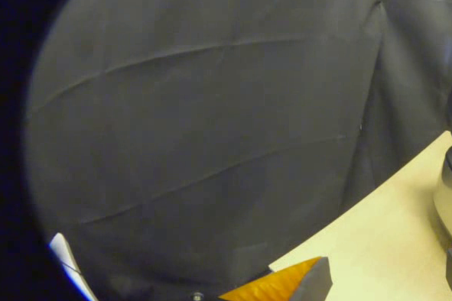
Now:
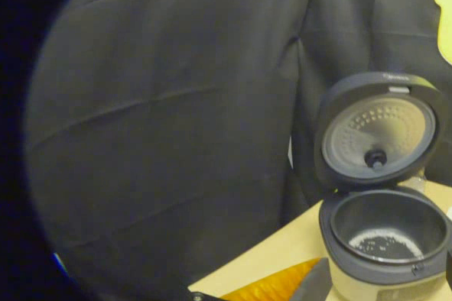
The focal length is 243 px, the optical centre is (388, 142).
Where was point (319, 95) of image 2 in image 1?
[400, 57]
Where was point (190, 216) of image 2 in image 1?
[253, 177]
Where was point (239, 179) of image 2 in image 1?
[312, 139]
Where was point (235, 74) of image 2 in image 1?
[321, 29]
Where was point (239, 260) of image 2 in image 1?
[337, 221]
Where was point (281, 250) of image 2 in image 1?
[384, 209]
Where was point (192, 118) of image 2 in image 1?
[271, 69]
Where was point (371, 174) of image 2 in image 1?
out of view
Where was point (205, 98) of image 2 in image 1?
[287, 50]
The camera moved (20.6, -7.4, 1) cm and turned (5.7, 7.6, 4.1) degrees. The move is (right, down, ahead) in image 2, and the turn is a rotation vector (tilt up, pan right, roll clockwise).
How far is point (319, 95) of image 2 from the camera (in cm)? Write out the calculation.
Match in image 1: (400, 57)
Lens distortion: too large to triangulate
Depth by eye: about 108.5 cm
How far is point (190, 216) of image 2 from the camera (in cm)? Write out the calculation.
Match in image 1: (253, 177)
Lens distortion: too large to triangulate
Depth by eye: about 68.4 cm
